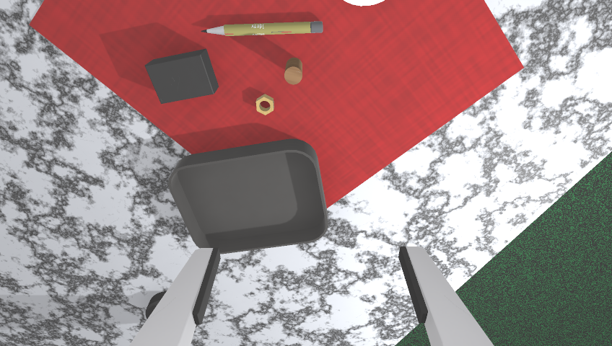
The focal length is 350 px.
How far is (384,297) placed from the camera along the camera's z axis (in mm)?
595

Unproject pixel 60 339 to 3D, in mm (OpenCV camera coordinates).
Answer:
(-457, 312, 657)

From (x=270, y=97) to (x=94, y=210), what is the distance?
306 millimetres

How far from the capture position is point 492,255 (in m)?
0.543

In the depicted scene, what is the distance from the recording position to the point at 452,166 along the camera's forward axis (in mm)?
458

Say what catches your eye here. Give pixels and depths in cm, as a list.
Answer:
- cylinder (293, 71): 35.4 cm
- nut (262, 109): 40.8 cm
- tray (251, 196): 47.8 cm
- box (182, 76): 36.8 cm
- marker (267, 29): 35.8 cm

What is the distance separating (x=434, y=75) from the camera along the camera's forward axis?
394 mm

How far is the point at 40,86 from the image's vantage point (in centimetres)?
40.1

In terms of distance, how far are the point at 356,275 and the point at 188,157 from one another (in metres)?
0.320

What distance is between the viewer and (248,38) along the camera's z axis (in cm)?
37.3

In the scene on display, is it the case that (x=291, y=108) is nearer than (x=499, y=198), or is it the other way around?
(x=291, y=108)

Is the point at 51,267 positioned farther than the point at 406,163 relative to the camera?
Yes

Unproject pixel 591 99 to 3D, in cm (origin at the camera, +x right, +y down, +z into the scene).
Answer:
(33.3, -8.5, 41.0)

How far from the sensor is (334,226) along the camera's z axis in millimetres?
512

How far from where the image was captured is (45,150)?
0.444 metres

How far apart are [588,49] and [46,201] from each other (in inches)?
27.34

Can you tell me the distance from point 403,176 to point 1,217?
1.863 feet
